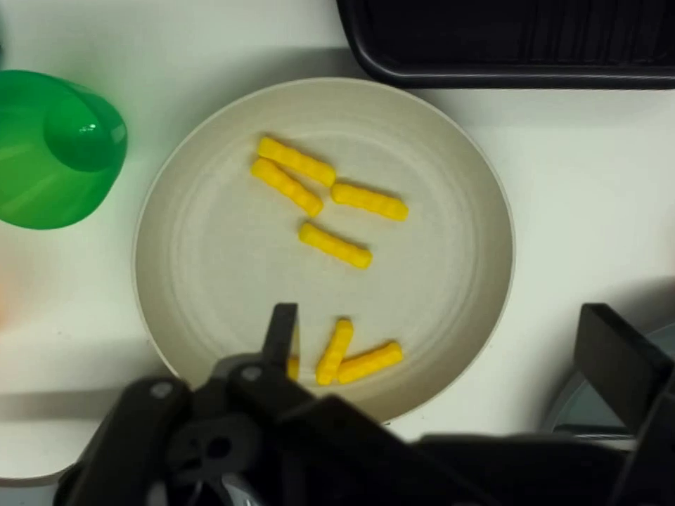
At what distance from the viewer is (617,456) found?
0.09 metres

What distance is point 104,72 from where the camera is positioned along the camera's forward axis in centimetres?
30.7

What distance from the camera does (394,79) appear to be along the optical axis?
30.0 centimetres

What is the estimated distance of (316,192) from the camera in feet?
1.11

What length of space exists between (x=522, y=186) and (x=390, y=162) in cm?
9.7

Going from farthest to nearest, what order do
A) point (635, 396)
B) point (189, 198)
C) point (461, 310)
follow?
point (461, 310)
point (189, 198)
point (635, 396)

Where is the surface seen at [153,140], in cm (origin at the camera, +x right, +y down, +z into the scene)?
(-11.5, -7.0, 32.4)

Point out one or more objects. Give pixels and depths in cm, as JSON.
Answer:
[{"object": "green cup", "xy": [17, 161], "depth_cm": 27.5}, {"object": "smaller group", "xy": [370, 361], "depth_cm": 37.9}, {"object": "cream plate", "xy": [186, 232], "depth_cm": 34.1}]

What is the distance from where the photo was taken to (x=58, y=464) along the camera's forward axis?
405 mm

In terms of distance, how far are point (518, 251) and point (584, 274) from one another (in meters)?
0.06

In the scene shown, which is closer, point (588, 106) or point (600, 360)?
point (600, 360)

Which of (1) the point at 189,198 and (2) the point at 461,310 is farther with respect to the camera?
(2) the point at 461,310

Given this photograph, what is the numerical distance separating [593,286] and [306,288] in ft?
0.72

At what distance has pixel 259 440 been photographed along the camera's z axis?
0.11m

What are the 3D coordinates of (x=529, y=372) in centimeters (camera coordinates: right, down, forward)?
(15.4, 9.6, 41.5)

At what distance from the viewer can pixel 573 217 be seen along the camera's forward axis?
371mm

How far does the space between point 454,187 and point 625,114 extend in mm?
127

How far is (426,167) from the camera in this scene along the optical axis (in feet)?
1.10
